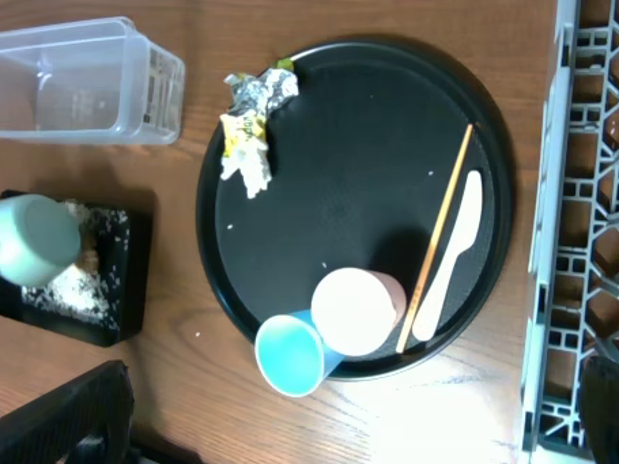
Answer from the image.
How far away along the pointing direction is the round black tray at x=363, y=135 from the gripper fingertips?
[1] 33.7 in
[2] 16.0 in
2
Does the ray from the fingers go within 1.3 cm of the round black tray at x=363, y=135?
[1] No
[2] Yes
1
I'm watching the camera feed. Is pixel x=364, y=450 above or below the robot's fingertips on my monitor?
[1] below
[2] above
1
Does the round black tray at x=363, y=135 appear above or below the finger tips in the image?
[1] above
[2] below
1
